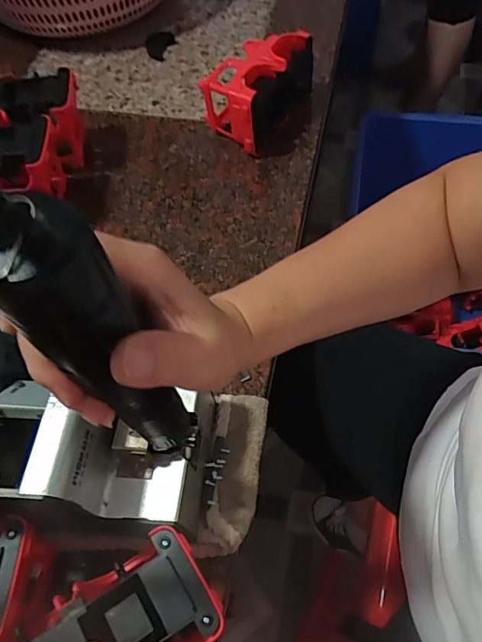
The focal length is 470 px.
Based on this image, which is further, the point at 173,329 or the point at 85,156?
the point at 85,156

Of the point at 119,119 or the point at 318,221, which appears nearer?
the point at 119,119

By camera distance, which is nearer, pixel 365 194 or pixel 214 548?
pixel 214 548

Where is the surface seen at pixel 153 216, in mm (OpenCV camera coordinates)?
(-100, -120, 602)

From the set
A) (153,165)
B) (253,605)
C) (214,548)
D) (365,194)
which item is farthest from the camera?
(365,194)

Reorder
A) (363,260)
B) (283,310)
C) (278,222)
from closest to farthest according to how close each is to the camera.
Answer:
(283,310), (363,260), (278,222)

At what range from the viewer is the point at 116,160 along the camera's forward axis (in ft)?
2.169

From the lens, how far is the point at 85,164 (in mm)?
657

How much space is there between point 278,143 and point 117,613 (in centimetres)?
55.9

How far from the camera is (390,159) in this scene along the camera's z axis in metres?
1.086

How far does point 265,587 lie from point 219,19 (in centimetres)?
104.0

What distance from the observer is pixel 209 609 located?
0.930 feet

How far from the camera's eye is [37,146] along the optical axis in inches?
21.75

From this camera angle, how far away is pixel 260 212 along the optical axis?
0.588m

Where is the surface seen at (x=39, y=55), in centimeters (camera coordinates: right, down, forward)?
(-29.8, -39.3, 81.1)

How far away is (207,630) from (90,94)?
0.710 m

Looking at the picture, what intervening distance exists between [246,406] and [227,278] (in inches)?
6.48

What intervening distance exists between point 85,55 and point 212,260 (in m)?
0.456

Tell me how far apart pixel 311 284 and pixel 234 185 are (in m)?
0.363

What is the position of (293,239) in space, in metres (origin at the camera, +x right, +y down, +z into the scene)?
(0.064, -0.091, 0.562)

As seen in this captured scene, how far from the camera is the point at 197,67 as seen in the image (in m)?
0.759

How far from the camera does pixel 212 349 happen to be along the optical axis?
8.24 inches

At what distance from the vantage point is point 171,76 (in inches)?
29.50
